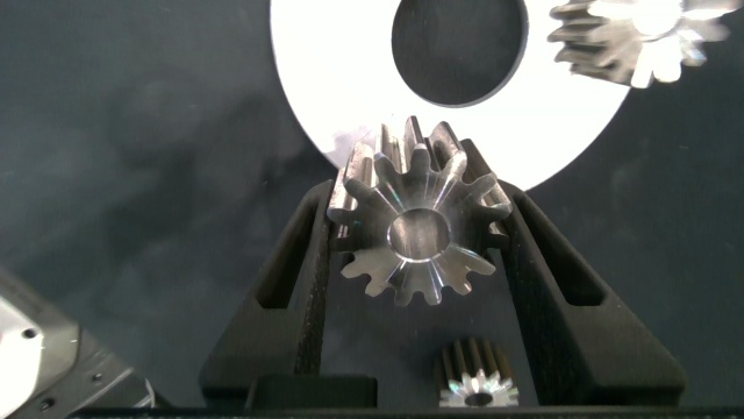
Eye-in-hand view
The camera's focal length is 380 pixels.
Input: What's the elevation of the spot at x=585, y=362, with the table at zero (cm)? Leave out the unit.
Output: 10.9
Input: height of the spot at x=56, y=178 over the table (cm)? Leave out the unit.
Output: 0.0
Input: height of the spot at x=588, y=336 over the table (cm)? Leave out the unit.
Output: 10.4
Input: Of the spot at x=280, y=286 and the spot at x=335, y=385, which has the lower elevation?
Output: spot at x=280, y=286
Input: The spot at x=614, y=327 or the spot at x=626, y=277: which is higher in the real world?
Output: spot at x=614, y=327
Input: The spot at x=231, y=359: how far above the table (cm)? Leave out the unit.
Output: 10.9
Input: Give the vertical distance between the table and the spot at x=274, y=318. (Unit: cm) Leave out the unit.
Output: 10.0
